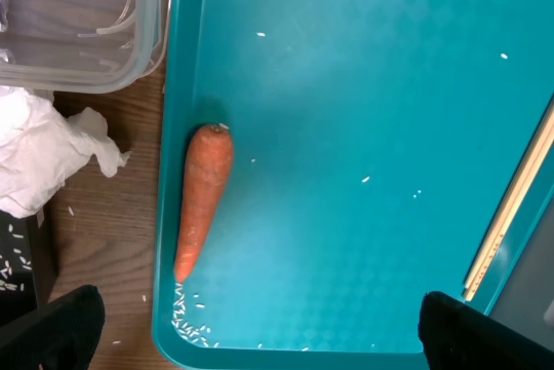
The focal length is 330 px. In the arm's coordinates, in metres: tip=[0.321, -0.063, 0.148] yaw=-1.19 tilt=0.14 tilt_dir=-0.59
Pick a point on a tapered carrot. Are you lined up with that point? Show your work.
Tapered carrot: pixel (210, 154)
Spot straight below the gripper: (236, 153)
Offset right in the picture ≈ -0.017 m
Offset up in the picture ≈ 0.008 m
Picture right, in the arm's axes = (cos(yaw), sin(yaw)) = (cos(-1.19), sin(-1.19)) = (0.372, -0.928)
Picture up, in the arm's axes = (-sin(yaw), cos(yaw)) = (0.928, 0.372)
Move = offset right × picture right + offset up × picture up = -0.017 × (0.372, -0.928) + 0.008 × (0.928, 0.372) = (0.001, 0.019) m
Goal = tip + move = (0.321, -0.063) + (0.001, 0.019) = (0.322, -0.044) m
Distance to move = √(0.001² + 0.019²) = 0.019 m
Lined up (within 0.02 m)? 0.019 < 0.02, so yes
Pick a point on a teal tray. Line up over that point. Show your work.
Teal tray: pixel (379, 97)
Spot straight below the gripper: (236, 153)
Offset right in the picture ≈ 0.099 m
Offset up in the picture ≈ 0.039 m
Picture right, in the arm's axes = (cos(yaw), sin(yaw)) = (cos(-1.19), sin(-1.19)) = (0.372, -0.928)
Picture up, in the arm's axes = (-sin(yaw), cos(yaw)) = (0.928, 0.372)
Move = offset right × picture right + offset up × picture up = 0.099 × (0.372, -0.928) + 0.039 × (0.928, 0.372) = (0.073, -0.077) m
Goal = tip + move = (0.321, -0.063) + (0.073, -0.077) = (0.394, -0.140) m
Distance to move = √(0.073² + (-0.077)²) = 0.106 m
Lined up before moving (within 0.02 m)? 0.106 ≥ 0.02, so no
